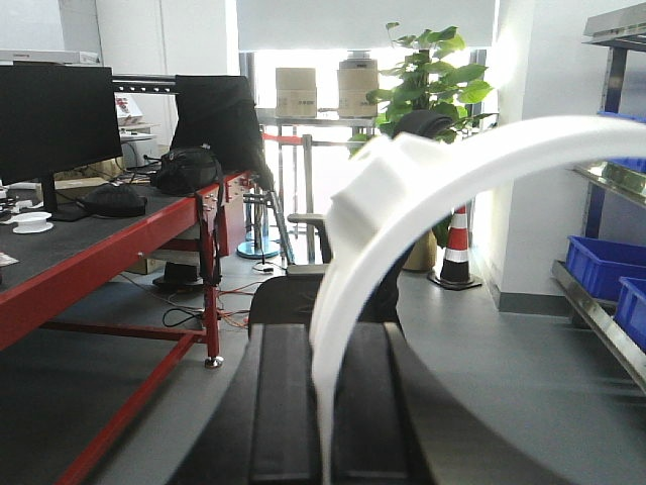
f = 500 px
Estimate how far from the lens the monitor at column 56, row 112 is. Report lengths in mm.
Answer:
1602mm
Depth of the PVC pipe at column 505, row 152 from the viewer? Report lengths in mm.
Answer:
77mm
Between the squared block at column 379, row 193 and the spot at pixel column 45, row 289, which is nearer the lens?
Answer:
The squared block at column 379, row 193
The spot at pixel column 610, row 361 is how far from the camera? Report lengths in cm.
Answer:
219.3cm
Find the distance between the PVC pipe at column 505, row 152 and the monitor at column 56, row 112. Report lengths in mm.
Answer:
1786mm
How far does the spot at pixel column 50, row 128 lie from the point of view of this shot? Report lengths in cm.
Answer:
158.7cm
